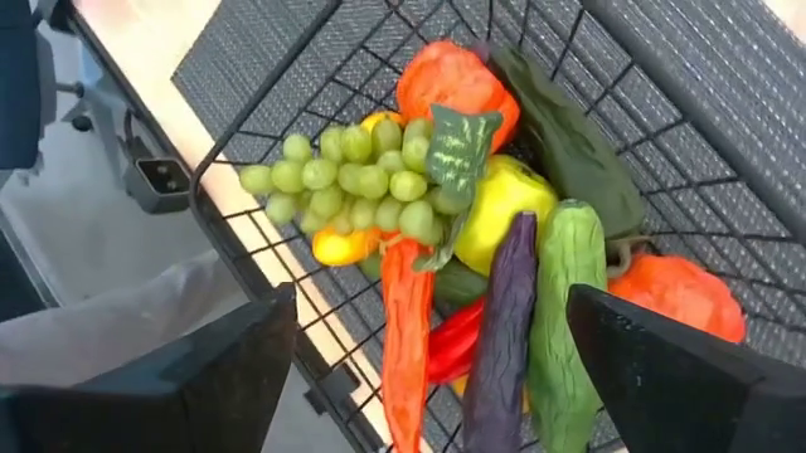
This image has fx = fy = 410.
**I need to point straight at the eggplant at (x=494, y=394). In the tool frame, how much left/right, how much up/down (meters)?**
Go 0.040 m right and 0.102 m down.

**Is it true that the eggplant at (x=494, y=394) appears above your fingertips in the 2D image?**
No.

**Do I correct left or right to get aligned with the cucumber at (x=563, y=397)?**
Right, no doubt.

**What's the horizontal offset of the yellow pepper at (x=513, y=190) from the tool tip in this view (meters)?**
Around 0.053 m right.

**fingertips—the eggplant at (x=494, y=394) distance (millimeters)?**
Roughly 133 mm.

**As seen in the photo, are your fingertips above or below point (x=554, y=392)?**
In the photo, the fingertips are above point (x=554, y=392).

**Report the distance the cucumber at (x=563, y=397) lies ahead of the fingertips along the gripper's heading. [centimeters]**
The cucumber at (x=563, y=397) is 6.7 cm ahead.

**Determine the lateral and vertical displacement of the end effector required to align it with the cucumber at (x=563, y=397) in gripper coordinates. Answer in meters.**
Shift 0.073 m right and 0.096 m down.

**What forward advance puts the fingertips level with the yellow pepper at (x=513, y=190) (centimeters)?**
Approximately 12.7 cm.

